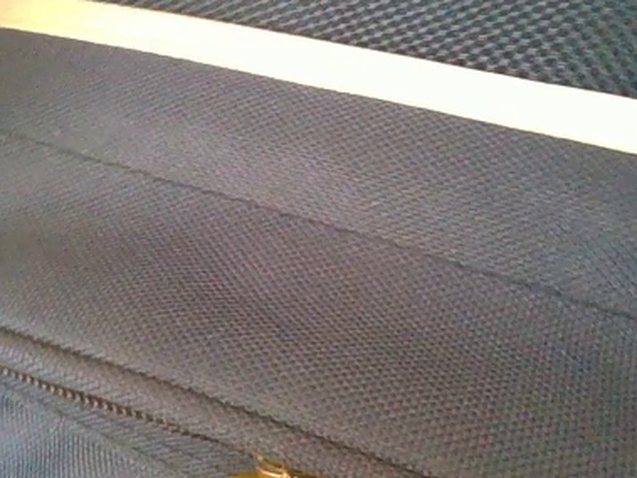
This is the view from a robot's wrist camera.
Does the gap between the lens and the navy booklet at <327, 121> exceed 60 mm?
I don't see any navy booklet in this image.

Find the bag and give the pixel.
<326, 110>

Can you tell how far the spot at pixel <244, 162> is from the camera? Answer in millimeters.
Close to 105 mm.

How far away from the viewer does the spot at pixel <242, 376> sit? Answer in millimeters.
It's roughly 86 mm from the lens.

